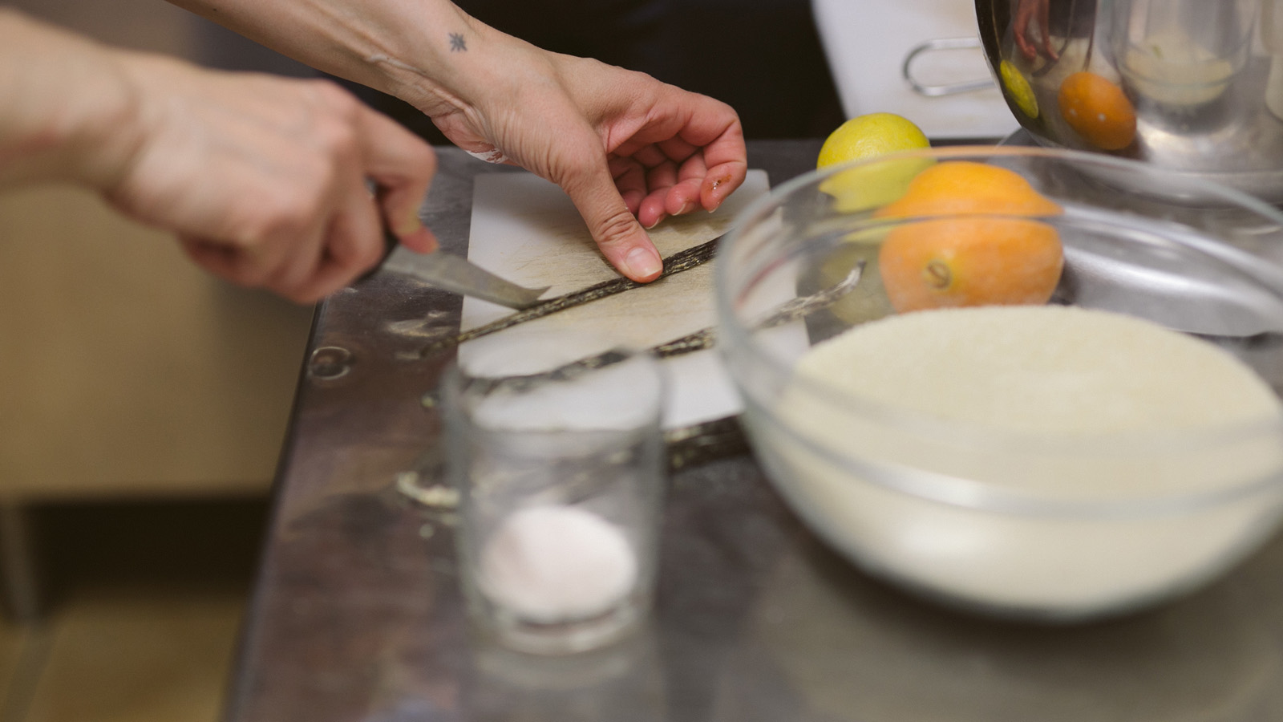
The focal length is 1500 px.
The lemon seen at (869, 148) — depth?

I'd estimate 74.1 cm.

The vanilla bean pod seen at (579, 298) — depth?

I'd estimate 72.0 cm.

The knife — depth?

I'd estimate 65.5 cm.

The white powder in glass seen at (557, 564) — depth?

I'd estimate 51.1 cm.

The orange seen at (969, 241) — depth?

I'd estimate 63.7 cm.

